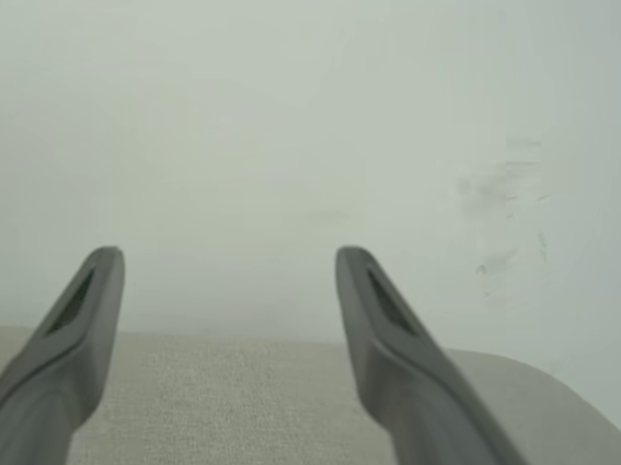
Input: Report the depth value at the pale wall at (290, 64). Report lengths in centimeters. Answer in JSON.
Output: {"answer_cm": 56}
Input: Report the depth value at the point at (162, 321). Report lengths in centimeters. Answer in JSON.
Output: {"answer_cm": 63}
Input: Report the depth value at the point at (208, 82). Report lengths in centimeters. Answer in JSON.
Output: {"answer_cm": 55}
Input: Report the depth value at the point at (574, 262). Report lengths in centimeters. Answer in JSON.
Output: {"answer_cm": 69}
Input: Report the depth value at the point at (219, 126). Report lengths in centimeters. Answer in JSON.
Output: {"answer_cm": 57}
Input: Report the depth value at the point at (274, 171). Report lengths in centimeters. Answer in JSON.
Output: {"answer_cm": 59}
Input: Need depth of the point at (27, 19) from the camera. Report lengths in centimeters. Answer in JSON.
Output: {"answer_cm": 50}
